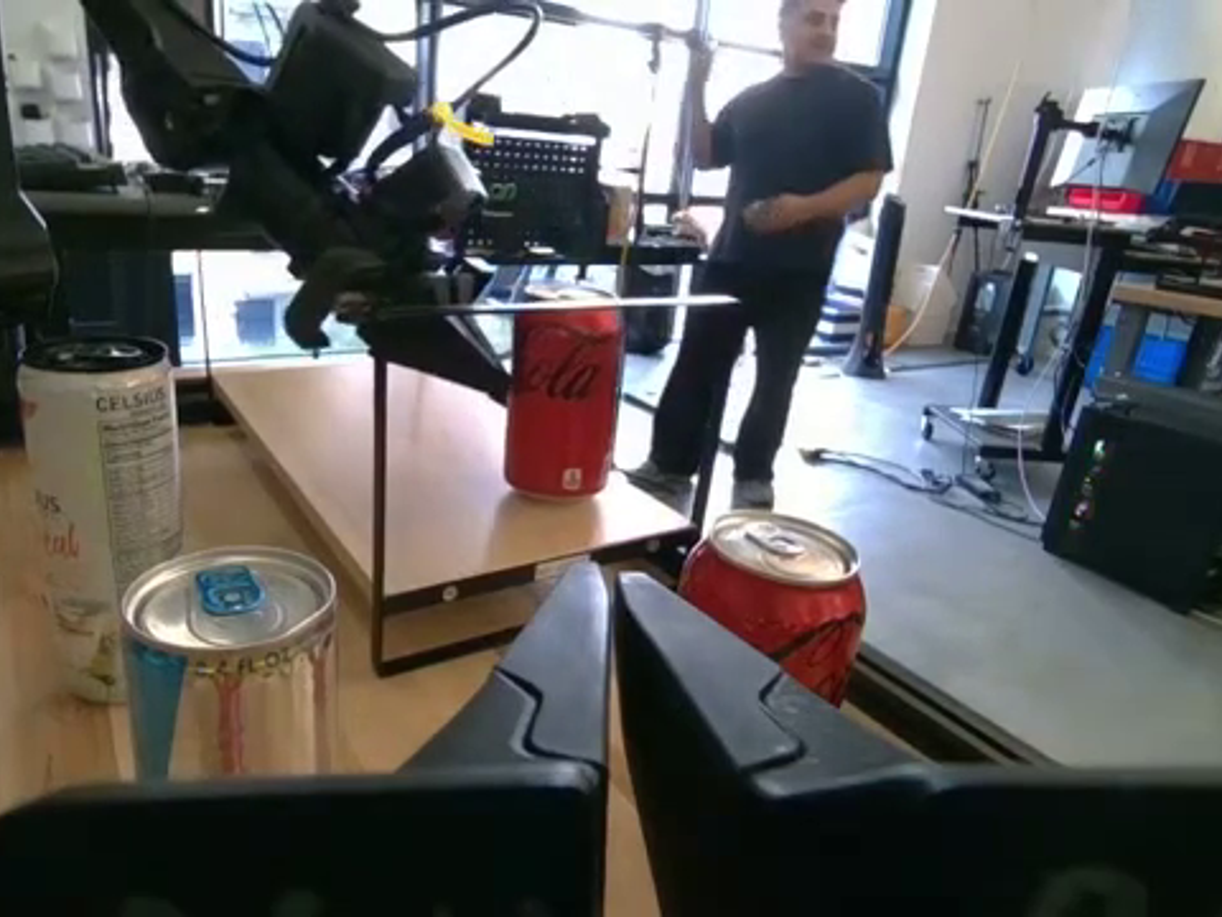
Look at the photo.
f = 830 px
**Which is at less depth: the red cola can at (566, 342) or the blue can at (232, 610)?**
The blue can.

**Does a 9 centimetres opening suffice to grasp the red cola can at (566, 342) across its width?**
Yes.

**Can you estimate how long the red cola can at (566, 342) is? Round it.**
11 centimetres.

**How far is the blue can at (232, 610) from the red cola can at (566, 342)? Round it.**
28 centimetres.

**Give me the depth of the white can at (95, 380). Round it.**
31 centimetres.

